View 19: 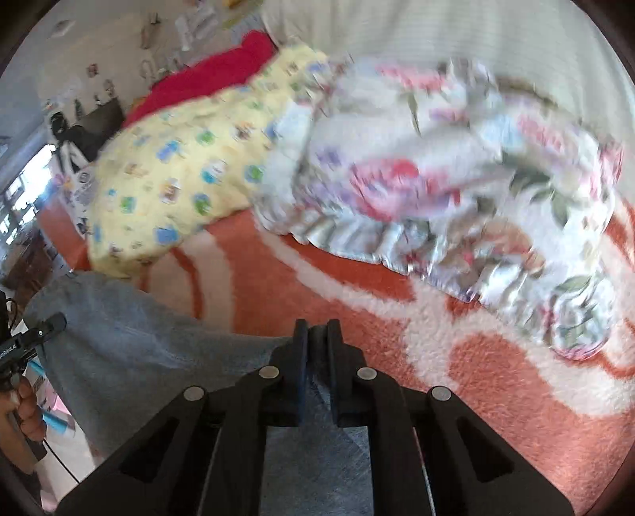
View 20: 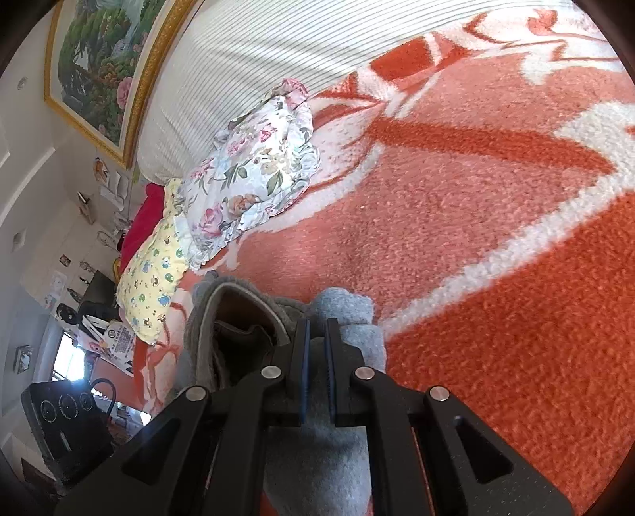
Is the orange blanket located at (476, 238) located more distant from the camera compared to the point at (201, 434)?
yes
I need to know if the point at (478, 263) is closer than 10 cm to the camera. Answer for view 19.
no
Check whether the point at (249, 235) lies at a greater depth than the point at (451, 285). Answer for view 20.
yes
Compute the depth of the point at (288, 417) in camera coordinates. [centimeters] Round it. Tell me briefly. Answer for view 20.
Estimated at 7 cm.
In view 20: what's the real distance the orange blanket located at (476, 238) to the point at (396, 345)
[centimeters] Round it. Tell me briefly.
About 9 cm, straight-line.
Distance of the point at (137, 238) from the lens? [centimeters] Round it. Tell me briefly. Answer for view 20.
73 cm from the camera.
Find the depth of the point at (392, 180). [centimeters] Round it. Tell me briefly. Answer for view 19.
The depth is 21 cm.
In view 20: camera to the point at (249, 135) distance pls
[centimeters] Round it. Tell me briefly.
Estimated at 43 cm.
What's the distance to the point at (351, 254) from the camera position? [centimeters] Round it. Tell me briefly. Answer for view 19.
I'd estimate 24 cm.
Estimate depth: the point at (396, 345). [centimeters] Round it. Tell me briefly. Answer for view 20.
Roughly 14 cm.
